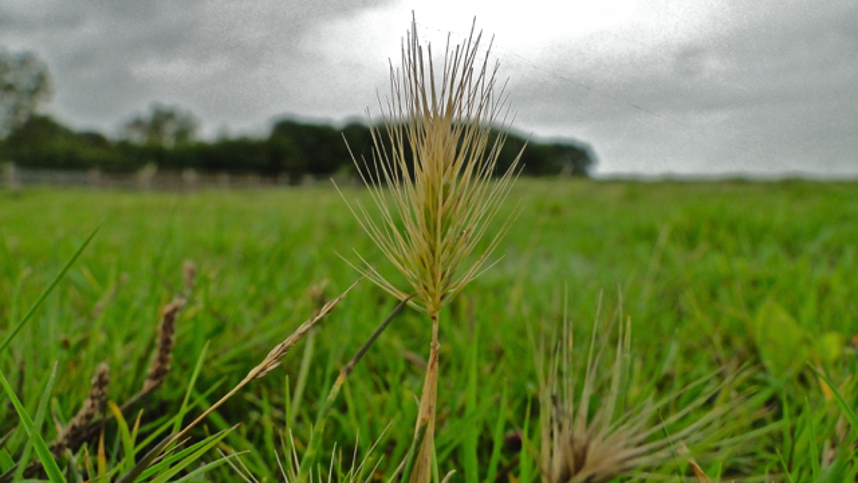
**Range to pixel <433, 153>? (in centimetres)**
Around 16.8 centimetres.

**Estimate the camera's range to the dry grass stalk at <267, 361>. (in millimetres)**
Around 154 millimetres.

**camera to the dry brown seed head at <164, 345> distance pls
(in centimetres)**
Around 25.8 centimetres.

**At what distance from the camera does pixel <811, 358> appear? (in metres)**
Around 0.368 metres.

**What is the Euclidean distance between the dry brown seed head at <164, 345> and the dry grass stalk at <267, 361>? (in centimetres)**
Around 12.8 centimetres.

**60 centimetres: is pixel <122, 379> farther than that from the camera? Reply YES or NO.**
NO.

